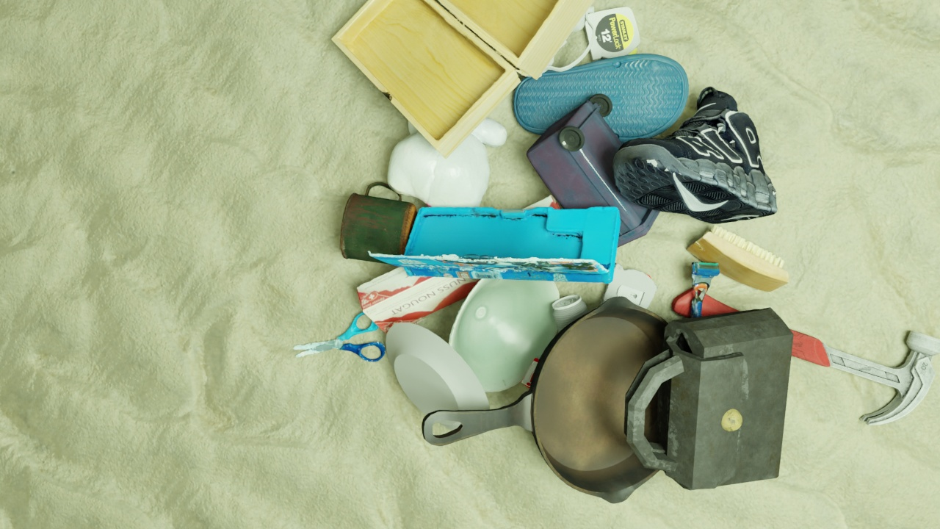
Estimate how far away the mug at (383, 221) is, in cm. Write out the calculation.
Edge pixels: (378, 181), (378, 261)
Actual span across the view ≈ 10.2 cm
Span in the image = 261 − 181 = 80 px
Focal length ≈ 670 px
Depth = focal length × actual span / span in the image = 670 × 10.2 / 80 = 85.4 cm
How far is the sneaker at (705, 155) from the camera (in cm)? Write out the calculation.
Edge pixels: (614, 179), (770, 179)
Actual span across the view ≈ 17.8 cm
Span in the image = 770 − 614 = 156 px
Depth = focal length × actual span / span in the image = 670 × 17.8 / 156 = 76.4 cm
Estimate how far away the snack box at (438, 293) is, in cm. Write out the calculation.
Edge pixels: (359, 301), (557, 207)
Actual span across the view ≈ 27.6 cm
Span in the image = √((557 − 359)² + (301 − 207)²) = 219 px
Depth = focal length × actual span / span in the image = 670 × 27.6 / 219 = 84.4 cm
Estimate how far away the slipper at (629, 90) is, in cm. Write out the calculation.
Edge pixels: (515, 116), (688, 88)
Actual span across the view ≈ 21.8 cm
Span in the image = √((688 − 515)² + (116 − 88)²) = 175 px
Depth = focal length × actual span / span in the image = 670 × 21.8 / 175 = 83.5 cm
